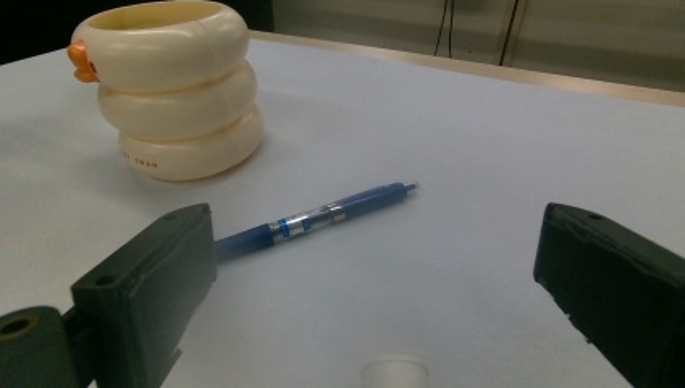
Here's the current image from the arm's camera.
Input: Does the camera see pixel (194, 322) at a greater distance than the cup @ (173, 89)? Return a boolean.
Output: false
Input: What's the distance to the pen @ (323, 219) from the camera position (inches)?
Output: 7.9 in
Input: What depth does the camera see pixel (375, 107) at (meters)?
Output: 0.323 m
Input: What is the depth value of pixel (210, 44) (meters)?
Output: 0.198 m
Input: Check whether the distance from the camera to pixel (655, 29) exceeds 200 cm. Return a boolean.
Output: false
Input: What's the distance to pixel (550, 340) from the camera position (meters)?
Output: 0.149 m
